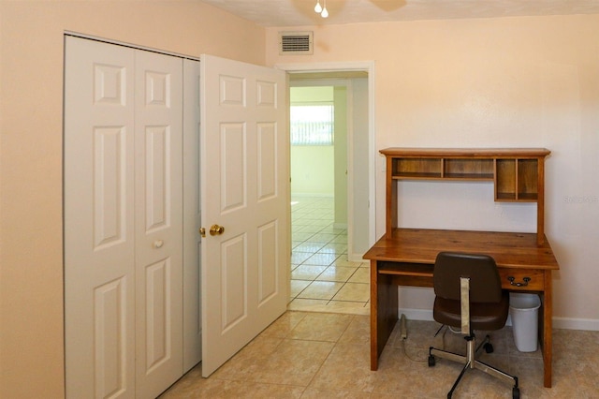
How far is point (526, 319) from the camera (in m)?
3.934
